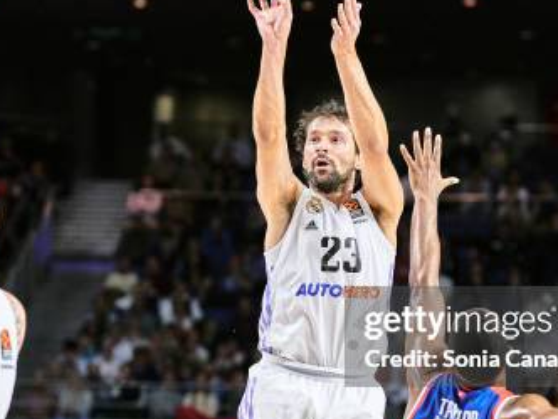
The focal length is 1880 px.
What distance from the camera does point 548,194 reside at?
2830 centimetres

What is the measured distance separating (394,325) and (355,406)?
1.61 ft

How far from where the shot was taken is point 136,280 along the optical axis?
88.0 feet

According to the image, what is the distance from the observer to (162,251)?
89.4 feet

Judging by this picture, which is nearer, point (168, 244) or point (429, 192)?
point (429, 192)

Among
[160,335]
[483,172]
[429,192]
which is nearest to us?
[429,192]

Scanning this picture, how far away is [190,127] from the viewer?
3321 centimetres

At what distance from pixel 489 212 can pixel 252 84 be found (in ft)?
49.4

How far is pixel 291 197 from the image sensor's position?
10.1m

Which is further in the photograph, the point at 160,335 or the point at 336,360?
the point at 160,335

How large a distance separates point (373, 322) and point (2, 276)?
18340mm

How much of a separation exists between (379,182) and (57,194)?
23727 millimetres

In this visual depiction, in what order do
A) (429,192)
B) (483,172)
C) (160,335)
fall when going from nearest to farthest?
(429,192) → (160,335) → (483,172)

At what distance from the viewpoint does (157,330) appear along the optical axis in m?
24.9

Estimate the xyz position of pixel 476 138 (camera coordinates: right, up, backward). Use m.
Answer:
(3.81, 1.36, -36.22)

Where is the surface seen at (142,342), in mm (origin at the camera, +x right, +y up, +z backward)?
(-1801, -1746, -24622)

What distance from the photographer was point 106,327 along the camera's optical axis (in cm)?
2549

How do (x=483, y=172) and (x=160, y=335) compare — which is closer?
(x=160, y=335)

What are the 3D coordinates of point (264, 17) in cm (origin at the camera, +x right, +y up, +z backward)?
(-8, 101, -991)

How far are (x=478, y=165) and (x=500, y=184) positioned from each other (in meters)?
0.91

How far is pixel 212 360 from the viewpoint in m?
24.5

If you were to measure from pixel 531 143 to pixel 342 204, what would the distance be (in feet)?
71.0

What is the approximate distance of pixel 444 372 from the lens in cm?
879
